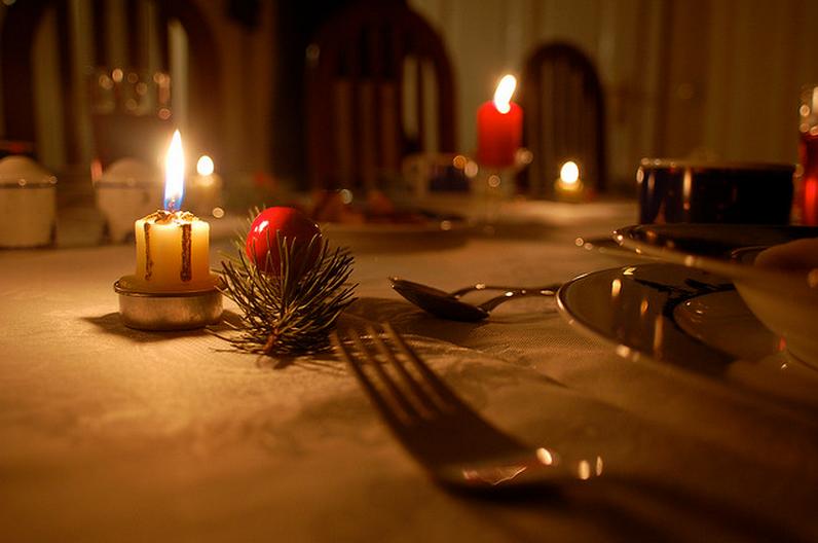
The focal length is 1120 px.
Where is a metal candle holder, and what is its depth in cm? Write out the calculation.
Location: (169, 306)
Edge pixels: (119, 305), (221, 308)
Apparent size = sqrt((221 - 119)^2 + (308 - 305)^2) = 102 px
Physical size ≈ 3.9 cm
Distance from the camera = focal length * physical size / apparent size = 1120 * 3.9 / 102 = 42.8 cm
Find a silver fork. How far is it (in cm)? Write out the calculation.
Location: (446, 421)
Edge pixels: (331, 338), (555, 484)
Apparent size = sqrt((555 - 331)^2 + (484 - 338)^2) = 267 px
Physical size ≈ 8.1 cm
Distance from the camera = focal length * physical size / apparent size = 1120 * 8.1 / 267 = 34.0 cm
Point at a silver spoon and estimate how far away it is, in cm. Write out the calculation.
Location: (463, 308)
Edge pixels: (392, 287), (556, 291)
Apparent size = sqrt((556 - 392)^2 + (291 - 287)^2) = 164 px
Physical size ≈ 6.8 cm
Distance from the camera = focal length * physical size / apparent size = 1120 * 6.8 / 164 = 46.4 cm
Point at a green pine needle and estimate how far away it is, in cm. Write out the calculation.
Location: (288, 297)
Edge pixels: (222, 336), (351, 269)
Apparent size = sqrt((351 - 222)^2 + (336 - 269)^2) = 145 px
Physical size ≈ 5.5 cm
Distance from the camera = focal length * physical size / apparent size = 1120 * 5.5 / 145 = 42.5 cm
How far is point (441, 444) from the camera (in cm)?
33.0
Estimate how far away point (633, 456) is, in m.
0.328
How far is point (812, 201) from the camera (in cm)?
65.3
